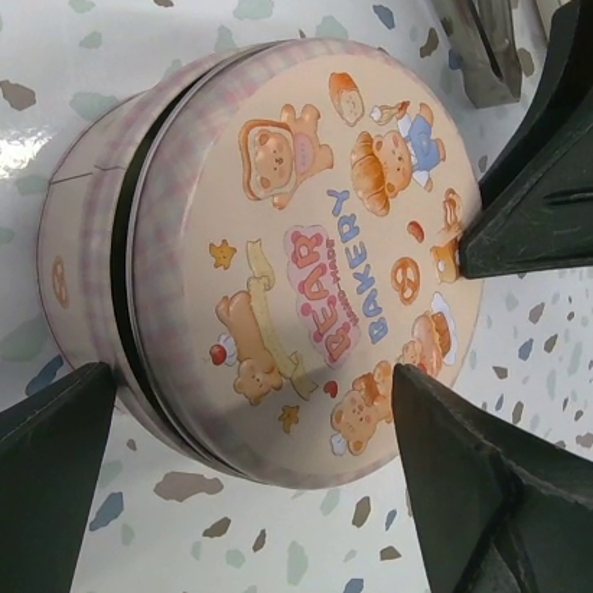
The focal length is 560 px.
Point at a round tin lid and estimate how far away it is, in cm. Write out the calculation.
Pixel: (309, 198)
Endpoints: (305, 41), (305, 486)
Span in pixels = 486 − 41 = 445 px
Real span ≈ 12.3 cm
Depth = focal length × real span ÷ span in pixels = 560 × 12.3 ÷ 445 = 15.5 cm
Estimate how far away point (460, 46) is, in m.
0.300
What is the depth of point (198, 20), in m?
0.215
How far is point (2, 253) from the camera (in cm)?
18.1
